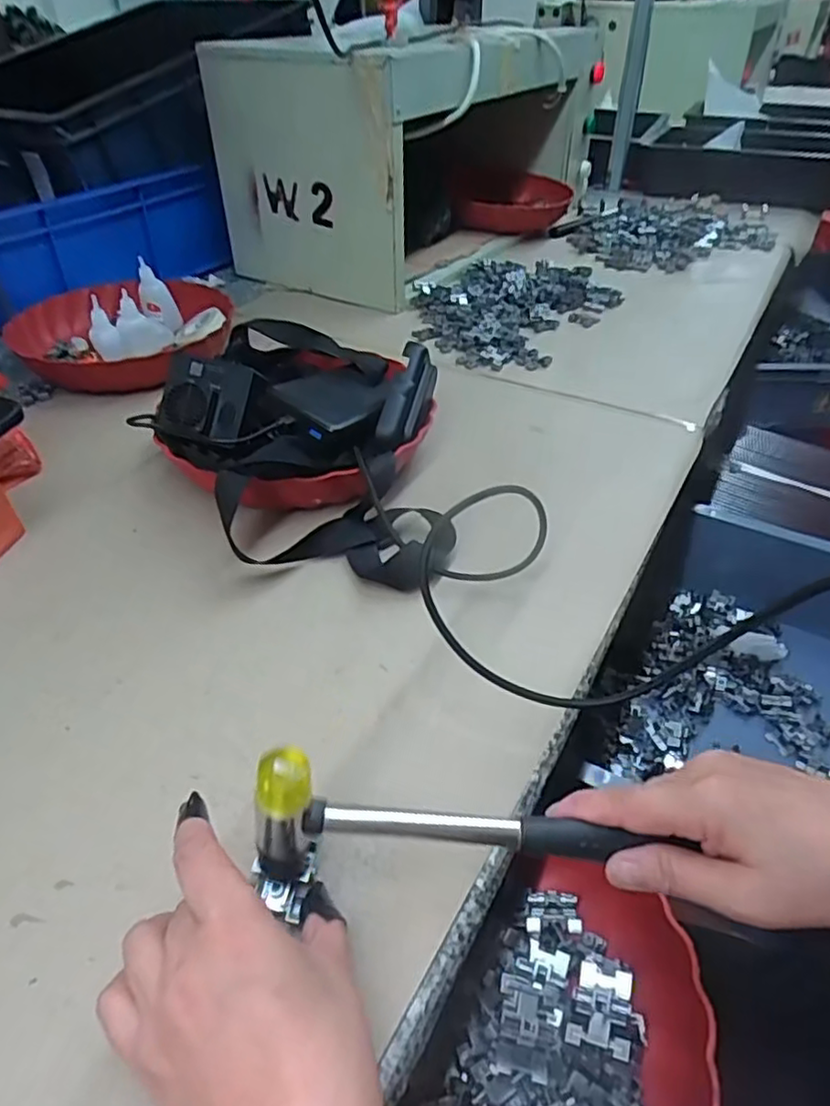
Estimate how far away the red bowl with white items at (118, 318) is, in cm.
76.8
